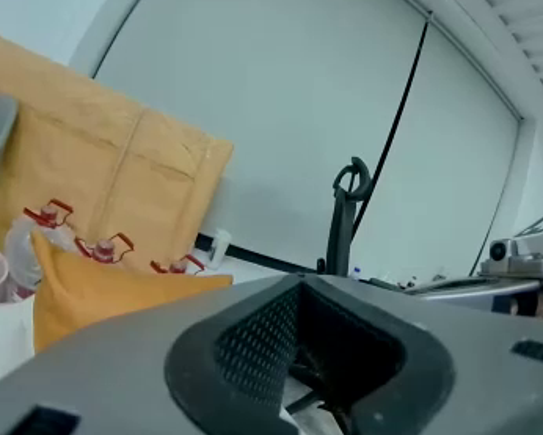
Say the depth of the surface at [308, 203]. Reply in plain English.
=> It's 135.8 cm away.
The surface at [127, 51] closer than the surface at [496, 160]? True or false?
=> true
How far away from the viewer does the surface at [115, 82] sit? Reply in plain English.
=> I'd estimate 97.7 cm.
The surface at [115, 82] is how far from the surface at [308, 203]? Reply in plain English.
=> Best guess: 123.6 cm.
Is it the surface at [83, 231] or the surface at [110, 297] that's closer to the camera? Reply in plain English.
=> Closer: the surface at [110, 297]
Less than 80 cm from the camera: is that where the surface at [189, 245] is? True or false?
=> false
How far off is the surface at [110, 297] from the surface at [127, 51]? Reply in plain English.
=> The distance is about 124.1 cm.
